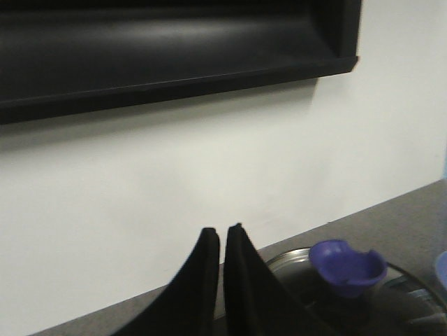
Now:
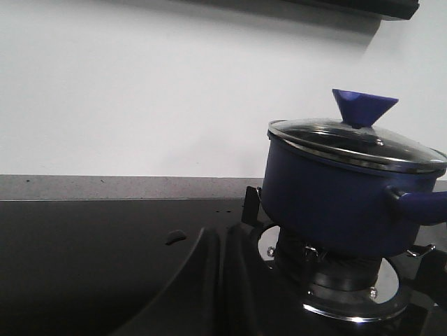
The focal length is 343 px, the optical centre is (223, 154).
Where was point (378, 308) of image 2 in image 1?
out of view
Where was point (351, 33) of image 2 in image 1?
[293, 90]
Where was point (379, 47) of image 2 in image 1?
[323, 94]
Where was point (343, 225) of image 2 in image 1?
out of view
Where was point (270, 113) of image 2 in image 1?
[228, 196]
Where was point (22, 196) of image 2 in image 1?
out of view
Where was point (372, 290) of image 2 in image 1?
out of view
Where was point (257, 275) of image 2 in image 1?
on the gripper
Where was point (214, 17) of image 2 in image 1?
[141, 125]
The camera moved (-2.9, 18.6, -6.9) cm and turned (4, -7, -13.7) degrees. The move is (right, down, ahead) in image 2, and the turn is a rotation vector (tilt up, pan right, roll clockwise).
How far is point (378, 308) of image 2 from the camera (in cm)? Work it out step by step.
In image 1: out of view, so can't triangulate
Depth ≈ 31.5 cm
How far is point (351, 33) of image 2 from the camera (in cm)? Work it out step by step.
In image 1: (293, 90)
Lens distortion: small
Without the rotation = (293, 90) rotated by (-4, 7, 13.7) degrees = (348, 136)
Parallax in y = 136 − 33 = 103 px
Pixels from centre = 136 − 154 = -18 px
Depth = (focal length × move down − pixels from centre × move ahead) ÷ parallax = (343 × 18.6 − (-18) × (-6.9)) ÷ 103 = (6379.8 − 124.2) ÷ 103 = 6255.6 ÷ 103 = 60.7 cm
